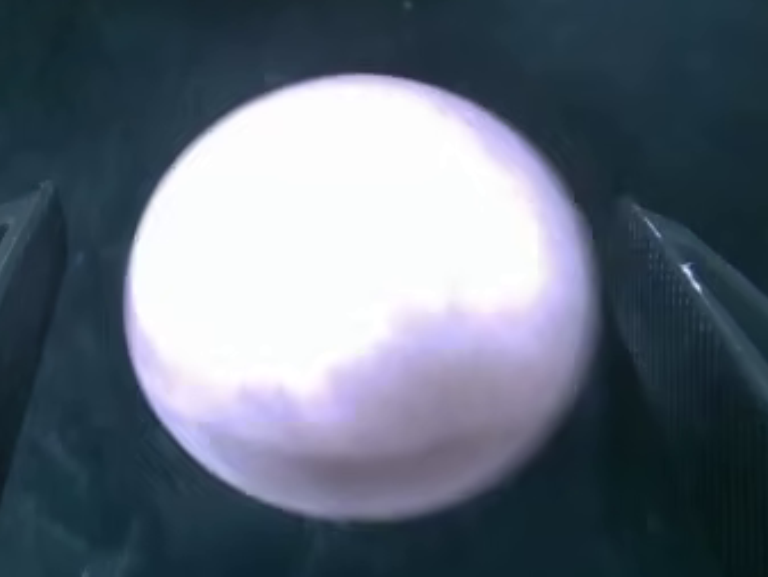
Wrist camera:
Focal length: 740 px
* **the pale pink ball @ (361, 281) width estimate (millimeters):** 61
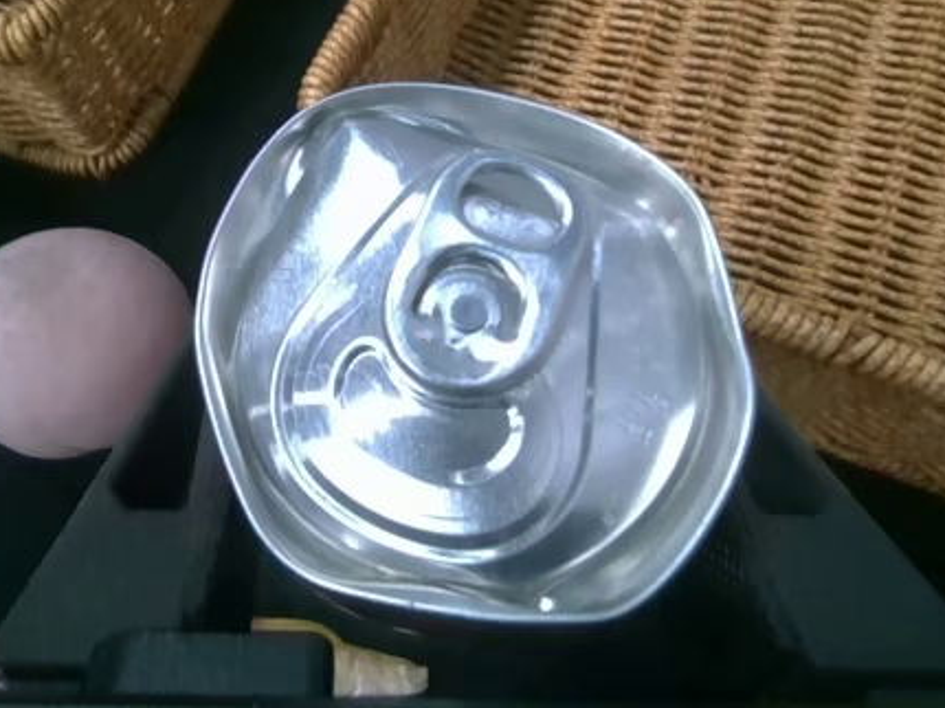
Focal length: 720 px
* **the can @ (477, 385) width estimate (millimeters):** 71
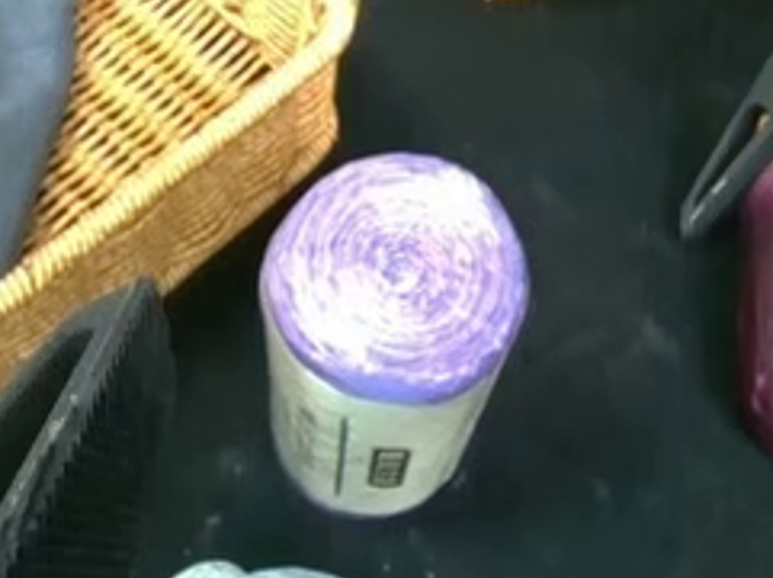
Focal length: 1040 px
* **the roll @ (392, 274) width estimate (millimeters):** 59
